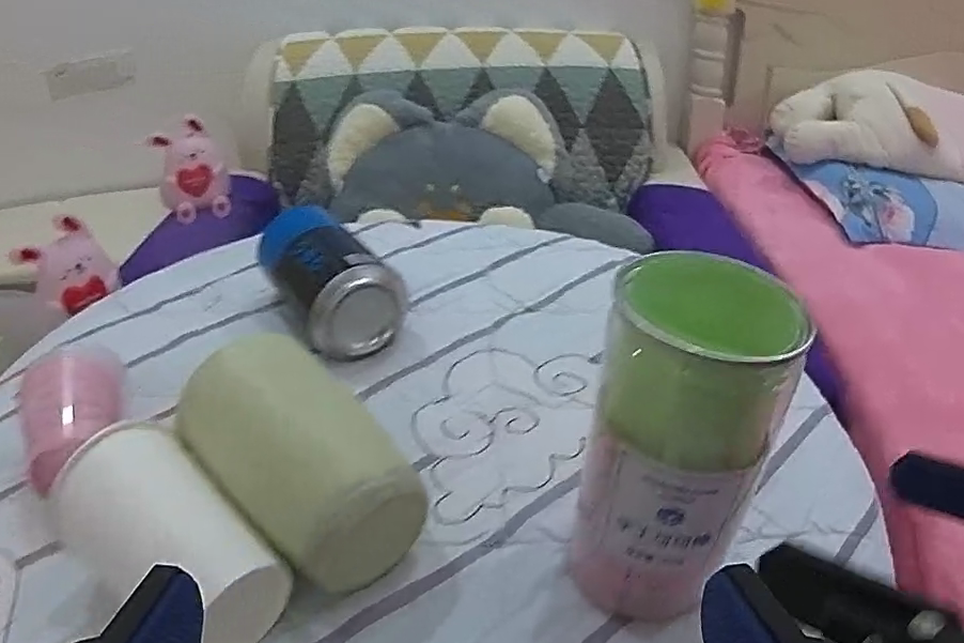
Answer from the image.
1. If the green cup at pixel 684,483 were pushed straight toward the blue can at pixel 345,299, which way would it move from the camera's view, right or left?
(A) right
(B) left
B
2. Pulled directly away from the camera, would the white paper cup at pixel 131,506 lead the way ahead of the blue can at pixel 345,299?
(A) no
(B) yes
A
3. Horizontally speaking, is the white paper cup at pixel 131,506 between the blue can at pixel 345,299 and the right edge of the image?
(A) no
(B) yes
A
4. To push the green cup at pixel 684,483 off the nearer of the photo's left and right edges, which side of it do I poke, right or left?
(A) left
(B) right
A
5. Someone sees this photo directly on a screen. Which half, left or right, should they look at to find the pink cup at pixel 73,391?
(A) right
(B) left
B
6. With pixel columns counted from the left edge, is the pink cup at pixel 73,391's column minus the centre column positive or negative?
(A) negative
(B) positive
A
